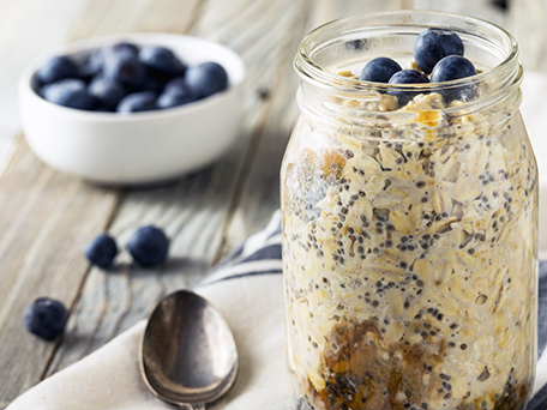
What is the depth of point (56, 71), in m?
0.995
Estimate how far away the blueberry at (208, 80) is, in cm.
99.0
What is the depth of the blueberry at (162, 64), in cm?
101.3
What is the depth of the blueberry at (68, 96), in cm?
97.1
